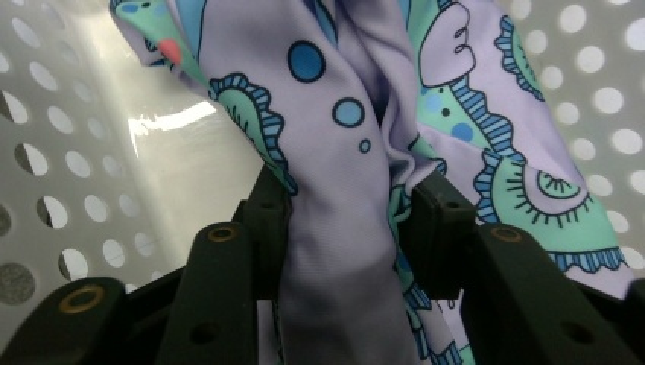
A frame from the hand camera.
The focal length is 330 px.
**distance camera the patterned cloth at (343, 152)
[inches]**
3.1

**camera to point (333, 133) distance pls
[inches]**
3.1

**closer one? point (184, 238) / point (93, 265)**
point (93, 265)

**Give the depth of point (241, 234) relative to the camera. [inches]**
2.9

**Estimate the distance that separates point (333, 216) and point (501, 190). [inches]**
2.6

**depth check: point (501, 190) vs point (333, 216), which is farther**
point (501, 190)

